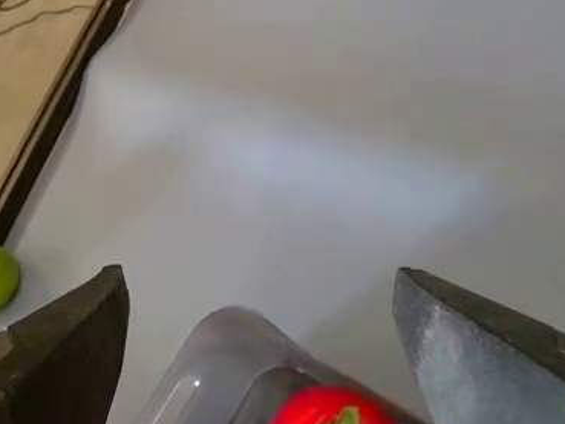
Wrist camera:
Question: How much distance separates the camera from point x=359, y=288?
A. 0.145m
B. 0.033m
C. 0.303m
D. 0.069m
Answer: C. 0.303m

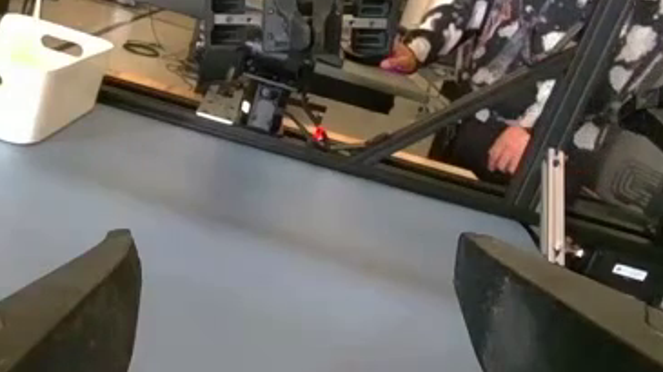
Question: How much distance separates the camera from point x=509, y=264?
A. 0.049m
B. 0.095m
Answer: B. 0.095m

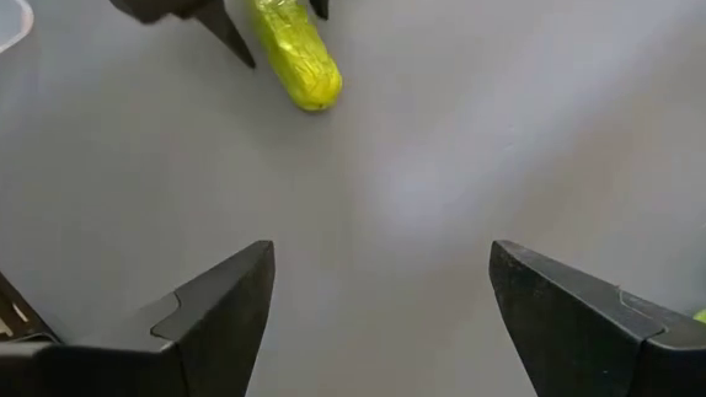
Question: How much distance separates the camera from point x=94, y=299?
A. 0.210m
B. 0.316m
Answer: B. 0.316m

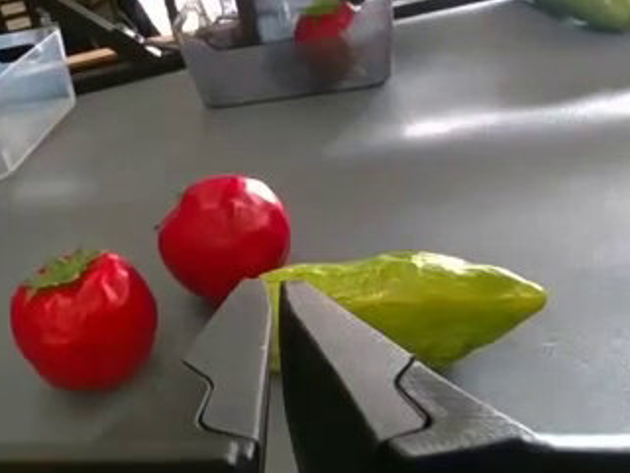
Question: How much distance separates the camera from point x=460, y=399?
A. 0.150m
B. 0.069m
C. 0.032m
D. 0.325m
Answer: B. 0.069m

